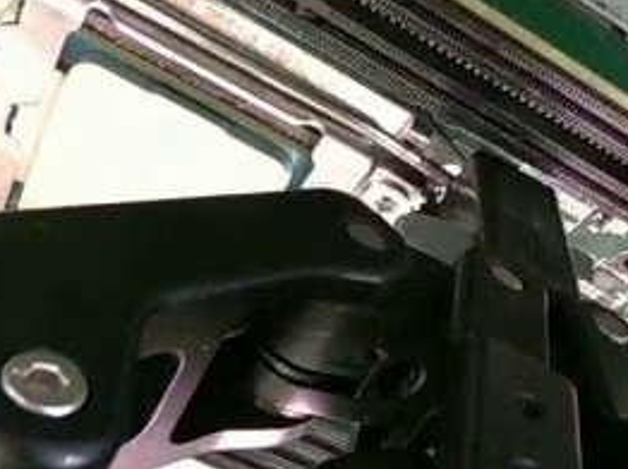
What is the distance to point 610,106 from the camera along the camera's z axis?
0.452 ft

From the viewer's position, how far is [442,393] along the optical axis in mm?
91

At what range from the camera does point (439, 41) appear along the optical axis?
14.1cm

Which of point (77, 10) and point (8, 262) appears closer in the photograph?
point (8, 262)

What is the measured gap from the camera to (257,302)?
0.100 meters

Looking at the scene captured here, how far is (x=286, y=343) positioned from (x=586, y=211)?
0.074 metres

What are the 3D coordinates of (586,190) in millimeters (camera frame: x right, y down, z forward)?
(44, -7, 150)

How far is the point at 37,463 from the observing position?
0.070 m

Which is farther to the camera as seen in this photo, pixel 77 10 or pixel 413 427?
pixel 77 10

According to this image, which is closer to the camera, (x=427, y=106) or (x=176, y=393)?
(x=176, y=393)

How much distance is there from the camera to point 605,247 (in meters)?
0.165

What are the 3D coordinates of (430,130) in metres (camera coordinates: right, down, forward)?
(0.019, -0.017, 0.153)

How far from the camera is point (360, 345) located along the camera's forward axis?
10.9cm

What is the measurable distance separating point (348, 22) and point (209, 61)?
0.078 feet

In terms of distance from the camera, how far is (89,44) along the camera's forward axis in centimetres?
15.2

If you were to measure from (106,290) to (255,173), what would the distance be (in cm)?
7.5

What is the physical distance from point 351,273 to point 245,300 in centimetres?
1.3
